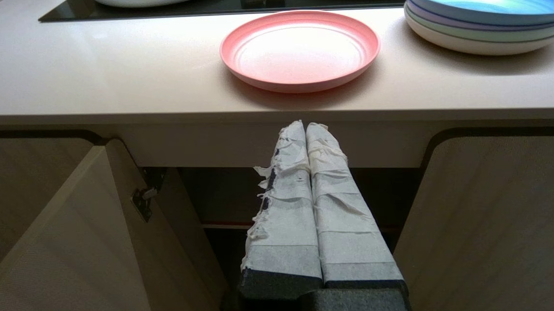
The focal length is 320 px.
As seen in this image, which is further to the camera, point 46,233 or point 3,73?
point 3,73

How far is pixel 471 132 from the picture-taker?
0.36m

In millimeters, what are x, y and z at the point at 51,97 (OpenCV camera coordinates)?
(-287, -73, 399)

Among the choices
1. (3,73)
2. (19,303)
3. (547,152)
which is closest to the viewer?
(19,303)

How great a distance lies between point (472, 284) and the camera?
24.37 inches

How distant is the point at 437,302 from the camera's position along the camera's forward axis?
69.8 cm

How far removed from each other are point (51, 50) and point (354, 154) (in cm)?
49.7

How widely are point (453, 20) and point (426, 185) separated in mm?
205

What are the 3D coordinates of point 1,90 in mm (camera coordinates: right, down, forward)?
(-371, -88, 420)

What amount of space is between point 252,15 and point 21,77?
359 mm

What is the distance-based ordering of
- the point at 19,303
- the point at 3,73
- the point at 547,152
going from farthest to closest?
the point at 3,73, the point at 547,152, the point at 19,303

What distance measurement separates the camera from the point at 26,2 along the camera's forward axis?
2.198 ft

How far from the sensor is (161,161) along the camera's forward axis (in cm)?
43.2

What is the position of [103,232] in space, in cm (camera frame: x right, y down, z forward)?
(-21.9, 9.7, 39.5)

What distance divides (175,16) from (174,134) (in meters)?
0.29

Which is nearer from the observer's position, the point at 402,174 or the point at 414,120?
the point at 414,120

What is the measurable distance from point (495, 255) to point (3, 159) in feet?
2.55

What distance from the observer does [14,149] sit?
0.41 m

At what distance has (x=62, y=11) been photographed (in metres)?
0.62

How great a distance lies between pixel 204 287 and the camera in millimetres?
763

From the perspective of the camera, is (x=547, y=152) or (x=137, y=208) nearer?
(x=547, y=152)

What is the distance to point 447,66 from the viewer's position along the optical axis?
0.39m

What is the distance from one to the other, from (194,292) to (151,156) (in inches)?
16.46
